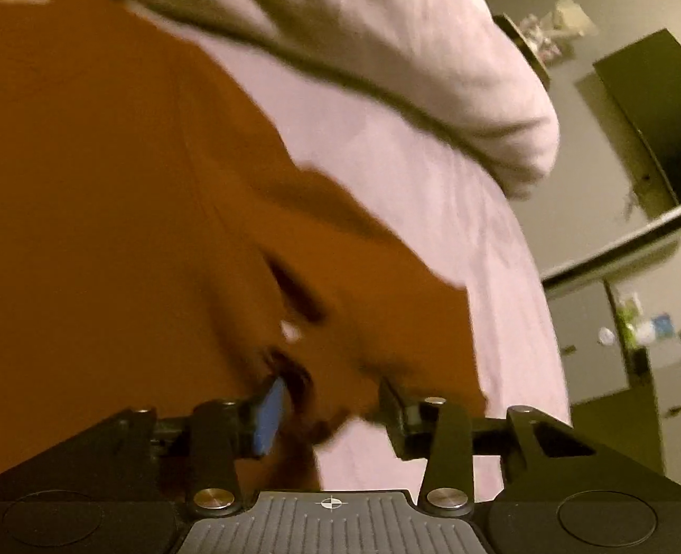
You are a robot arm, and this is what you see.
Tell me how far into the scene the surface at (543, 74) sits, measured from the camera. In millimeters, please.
About 1710 mm
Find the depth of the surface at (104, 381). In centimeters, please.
About 12.8 cm
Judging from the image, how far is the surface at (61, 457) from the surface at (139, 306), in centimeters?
About 9.9 cm
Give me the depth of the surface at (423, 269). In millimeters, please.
About 298 mm
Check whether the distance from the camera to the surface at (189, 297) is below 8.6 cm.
No
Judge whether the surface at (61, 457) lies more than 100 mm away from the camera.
No
